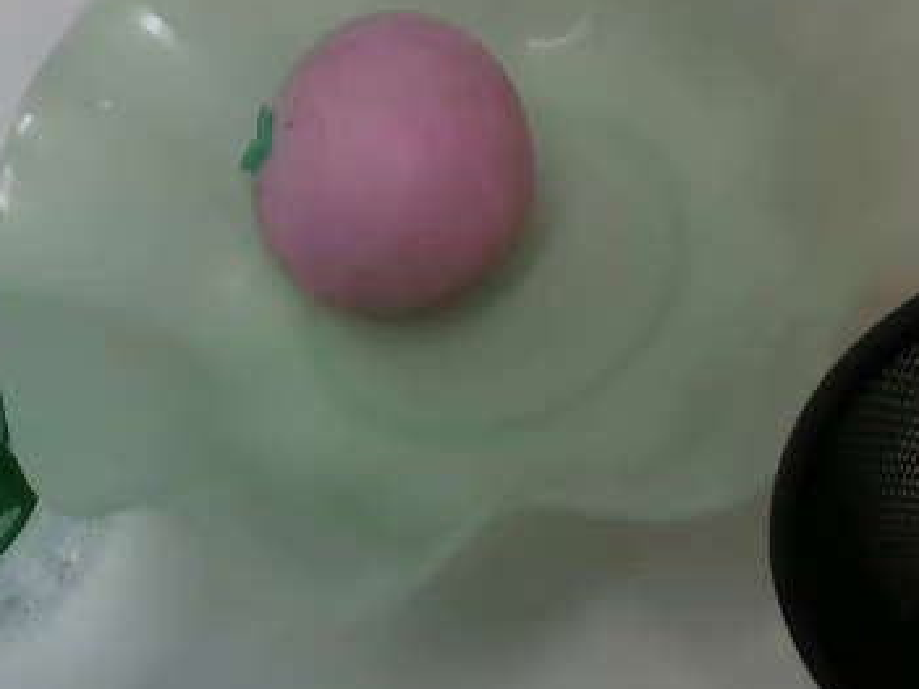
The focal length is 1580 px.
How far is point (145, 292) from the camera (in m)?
0.391
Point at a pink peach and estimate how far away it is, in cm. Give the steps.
Position in the image: (396, 166)
Edges: (359, 310), (440, 22)
Apparent size = sqrt((440 - 359)^2 + (310 - 22)^2) = 299 px
True size: about 6.5 cm
Depth = focal length * true size / apparent size = 1580 * 6.5 / 299 = 34.3 cm
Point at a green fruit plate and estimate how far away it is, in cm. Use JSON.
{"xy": [755, 37], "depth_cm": 35.2}
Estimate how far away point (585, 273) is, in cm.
36.1
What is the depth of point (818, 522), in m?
0.220
